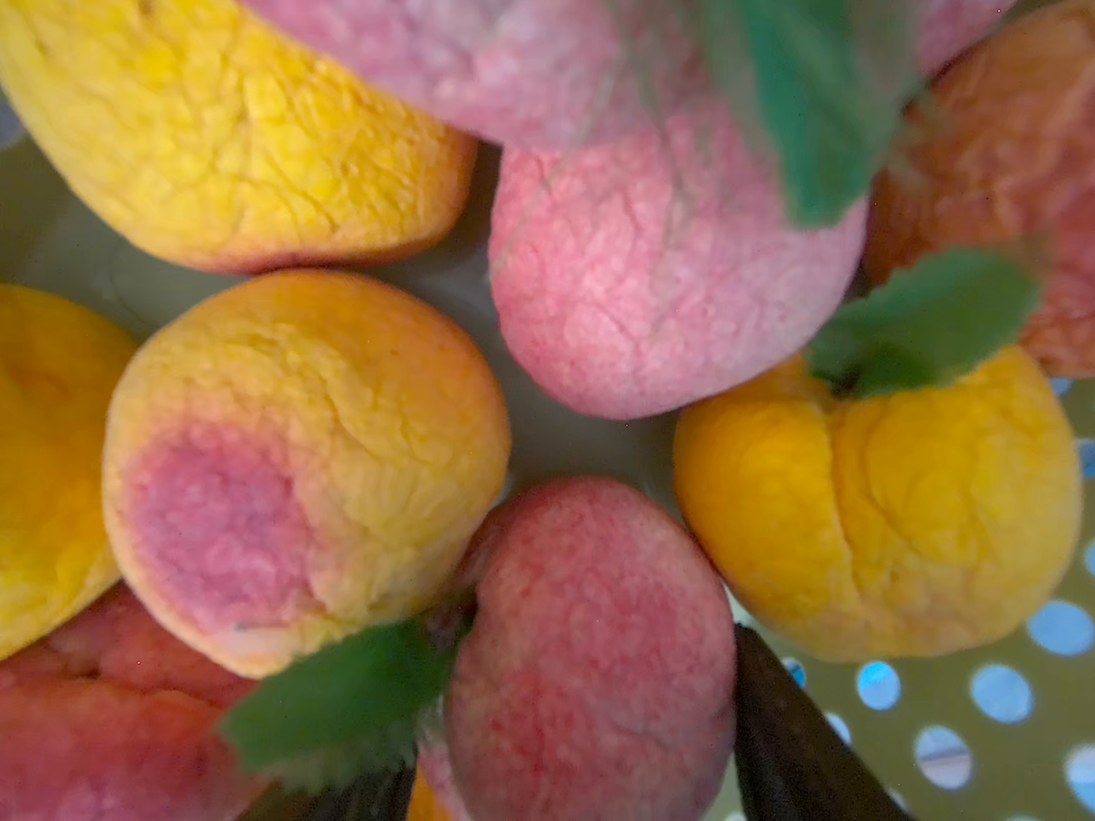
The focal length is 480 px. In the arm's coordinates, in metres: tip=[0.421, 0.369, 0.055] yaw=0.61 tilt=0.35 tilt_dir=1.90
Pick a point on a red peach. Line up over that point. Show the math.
Red peach: at (589, 631)
Where the gripper would land: (580, 657)
Gap right in the image ≈ -0.001 m
Gap up in the image ≈ 0.021 m
Image right, in the arm's axes = (cos(yaw), sin(yaw)) = (cos(0.61), sin(0.61)) = (0.820, 0.573)
Image up, in the arm's axes = (-sin(yaw), cos(yaw)) = (-0.573, 0.820)
Move = gap right × image right + gap up × image up = -0.001 × (0.820, 0.573) + 0.021 × (-0.573, 0.820) = (-0.013, 0.017) m
Target = tip + move = (0.421, 0.369) + (-0.013, 0.017) = (0.408, 0.386) m
Distance to move = √((-0.013)² + 0.017²) = 0.021 m
Already lined up (within 0.02 m)? 0.021 ≥ 0.02, so no
